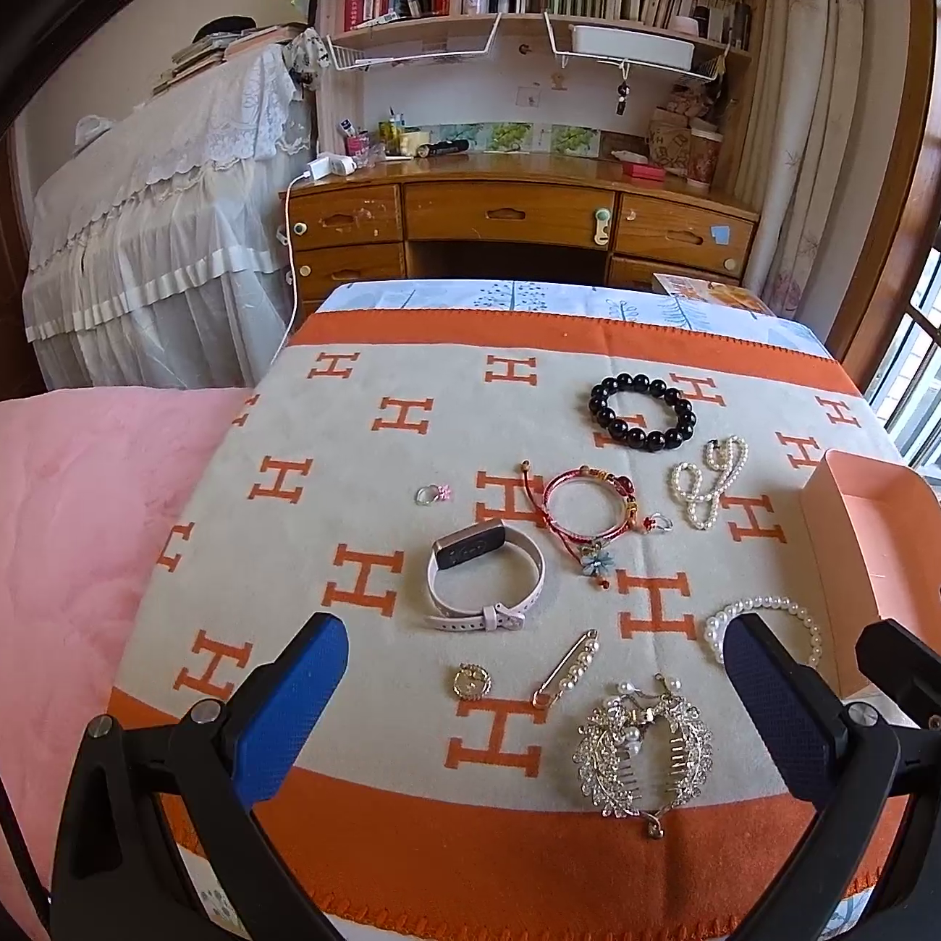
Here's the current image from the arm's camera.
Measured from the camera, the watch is 0.250 m away.
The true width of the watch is 0.069 m.
